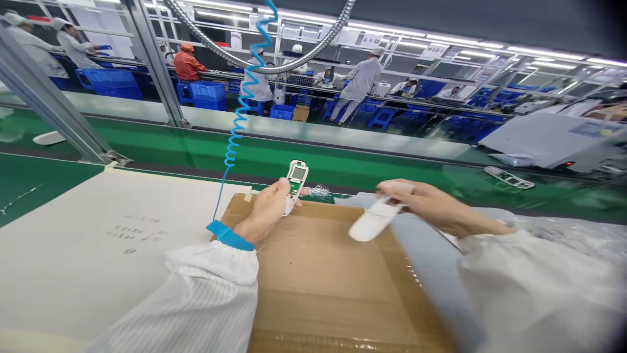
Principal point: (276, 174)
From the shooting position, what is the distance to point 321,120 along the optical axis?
407.6 cm

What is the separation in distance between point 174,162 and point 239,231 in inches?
36.74

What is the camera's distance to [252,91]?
2.849 metres

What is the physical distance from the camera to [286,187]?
10.93 inches

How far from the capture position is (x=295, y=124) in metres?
3.109

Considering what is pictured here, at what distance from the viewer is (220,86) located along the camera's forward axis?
275.5 centimetres

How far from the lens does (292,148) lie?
0.692 meters

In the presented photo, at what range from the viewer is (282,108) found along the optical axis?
288.4 cm

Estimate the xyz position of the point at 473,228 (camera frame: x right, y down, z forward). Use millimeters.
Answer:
(247, 90, 192)

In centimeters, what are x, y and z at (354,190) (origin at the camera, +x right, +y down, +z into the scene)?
(21.7, 5.7, 43.1)

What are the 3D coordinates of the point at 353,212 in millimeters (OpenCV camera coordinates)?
(180, 119, 363)

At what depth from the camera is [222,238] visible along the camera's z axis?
0.680 feet

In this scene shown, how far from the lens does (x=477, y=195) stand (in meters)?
1.000
